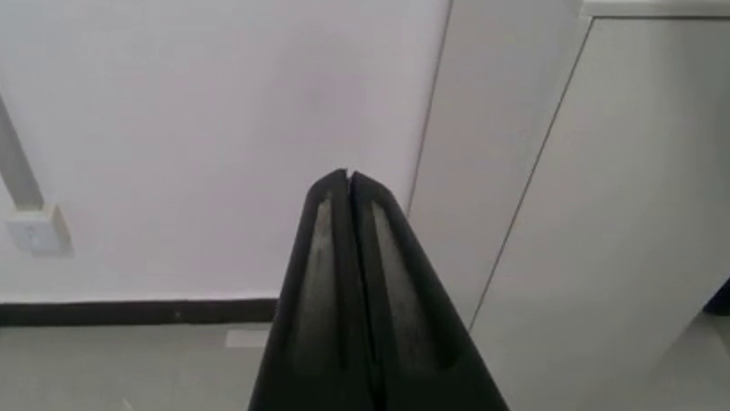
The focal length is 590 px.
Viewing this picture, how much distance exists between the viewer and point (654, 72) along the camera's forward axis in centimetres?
47.5

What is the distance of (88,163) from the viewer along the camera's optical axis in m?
0.873

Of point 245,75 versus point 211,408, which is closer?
point 245,75

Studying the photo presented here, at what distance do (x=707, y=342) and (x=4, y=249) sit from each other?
1.291 meters

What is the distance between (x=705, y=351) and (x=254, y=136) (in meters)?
0.892

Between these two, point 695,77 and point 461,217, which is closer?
point 695,77

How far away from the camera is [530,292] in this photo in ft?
2.223

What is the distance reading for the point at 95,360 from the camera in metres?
1.111

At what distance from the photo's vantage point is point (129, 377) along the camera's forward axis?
3.598ft

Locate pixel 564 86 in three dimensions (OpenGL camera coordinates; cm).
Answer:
(15.6, 9.4, -48.4)

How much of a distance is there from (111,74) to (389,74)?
0.386 meters

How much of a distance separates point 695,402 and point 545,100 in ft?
2.611

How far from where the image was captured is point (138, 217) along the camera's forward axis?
3.175ft

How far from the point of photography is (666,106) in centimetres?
50.1

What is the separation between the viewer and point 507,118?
0.591m

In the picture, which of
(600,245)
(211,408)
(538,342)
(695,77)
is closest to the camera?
(695,77)

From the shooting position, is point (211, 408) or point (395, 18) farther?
point (211, 408)

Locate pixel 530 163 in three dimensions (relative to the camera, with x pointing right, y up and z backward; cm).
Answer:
(14.6, 3.8, -54.1)

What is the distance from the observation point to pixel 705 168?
1.856 feet

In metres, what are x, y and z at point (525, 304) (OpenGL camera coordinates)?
(0.184, -0.115, -0.700)

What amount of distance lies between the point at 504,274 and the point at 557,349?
0.209 meters

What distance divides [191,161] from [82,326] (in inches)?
20.21

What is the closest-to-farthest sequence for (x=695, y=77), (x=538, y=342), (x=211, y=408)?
(x=695, y=77)
(x=538, y=342)
(x=211, y=408)
